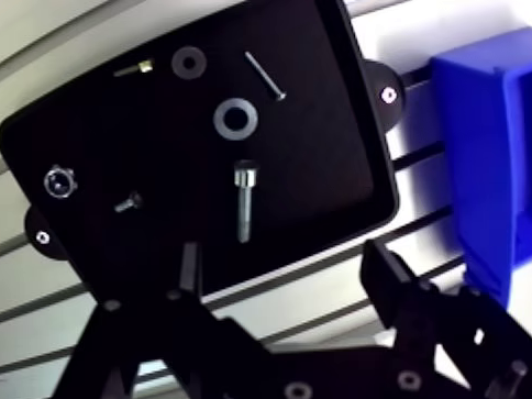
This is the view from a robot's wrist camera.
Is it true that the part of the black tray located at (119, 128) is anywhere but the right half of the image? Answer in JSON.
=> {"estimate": "yes"}
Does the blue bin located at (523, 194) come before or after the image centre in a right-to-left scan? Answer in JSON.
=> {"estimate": "before"}
